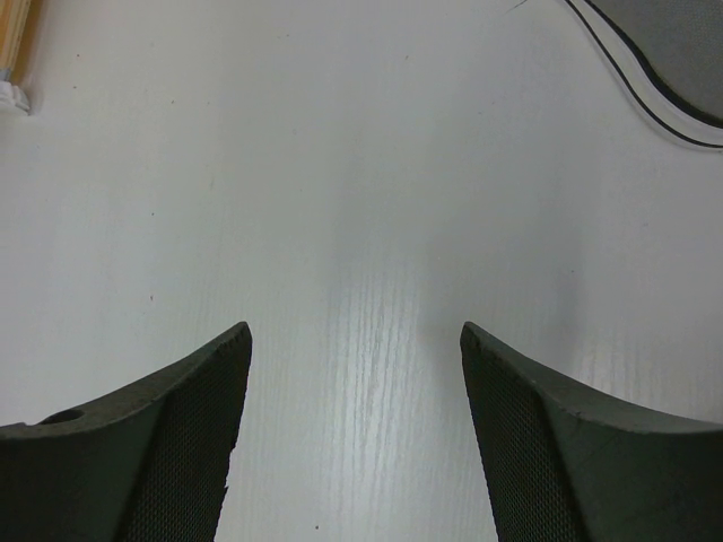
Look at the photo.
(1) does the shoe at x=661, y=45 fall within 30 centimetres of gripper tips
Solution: yes
